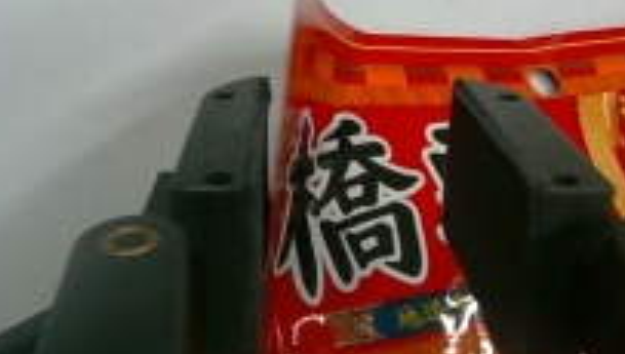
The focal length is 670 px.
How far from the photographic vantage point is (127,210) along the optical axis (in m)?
0.115

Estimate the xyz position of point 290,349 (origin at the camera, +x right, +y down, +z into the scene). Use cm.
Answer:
(-0.3, 2.7, 10.7)

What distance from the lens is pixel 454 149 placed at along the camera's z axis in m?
0.105

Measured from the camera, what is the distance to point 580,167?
0.269 ft

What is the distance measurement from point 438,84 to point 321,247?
0.152 feet

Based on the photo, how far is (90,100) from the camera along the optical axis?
0.121 m

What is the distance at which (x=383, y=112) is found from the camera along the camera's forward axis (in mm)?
130

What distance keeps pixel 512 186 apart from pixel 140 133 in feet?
0.224

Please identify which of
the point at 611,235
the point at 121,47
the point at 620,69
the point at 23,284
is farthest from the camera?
the point at 620,69

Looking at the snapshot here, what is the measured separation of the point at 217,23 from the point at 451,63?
51 millimetres

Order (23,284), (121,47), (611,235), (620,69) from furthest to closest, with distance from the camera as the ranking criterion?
(620,69)
(121,47)
(23,284)
(611,235)

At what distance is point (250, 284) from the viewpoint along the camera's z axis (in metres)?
0.082

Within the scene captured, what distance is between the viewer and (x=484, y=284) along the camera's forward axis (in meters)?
0.094

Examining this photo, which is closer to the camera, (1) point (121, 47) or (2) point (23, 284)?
(2) point (23, 284)

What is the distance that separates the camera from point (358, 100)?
0.424 ft

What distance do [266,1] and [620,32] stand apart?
8.7 cm

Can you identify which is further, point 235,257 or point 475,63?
point 475,63

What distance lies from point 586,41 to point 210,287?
0.385ft

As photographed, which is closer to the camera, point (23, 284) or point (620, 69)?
point (23, 284)

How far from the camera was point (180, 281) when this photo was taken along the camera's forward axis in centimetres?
6.9

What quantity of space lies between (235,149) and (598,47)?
108mm

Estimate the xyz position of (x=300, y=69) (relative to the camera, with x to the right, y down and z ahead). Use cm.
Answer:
(-0.2, -2.1, 13.3)

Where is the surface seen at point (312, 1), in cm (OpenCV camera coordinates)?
(0.0, -3.8, 14.4)
